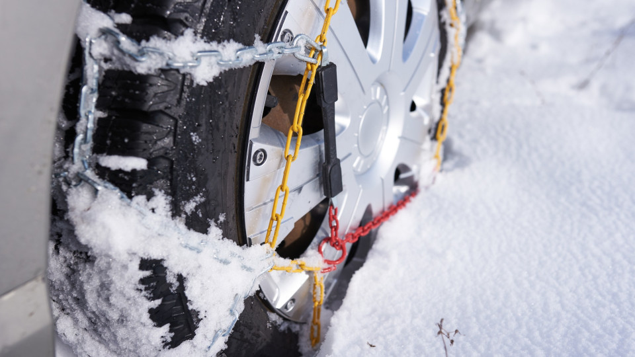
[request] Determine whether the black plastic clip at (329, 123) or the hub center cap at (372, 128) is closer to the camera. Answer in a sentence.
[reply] That would be the black plastic clip.
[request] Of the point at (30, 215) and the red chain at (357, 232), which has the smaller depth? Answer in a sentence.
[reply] Pretty sure it's the point at (30, 215).
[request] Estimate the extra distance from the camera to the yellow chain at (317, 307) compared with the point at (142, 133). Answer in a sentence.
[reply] The yellow chain at (317, 307) is 8.3 in farther back.
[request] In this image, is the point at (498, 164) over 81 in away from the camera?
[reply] No
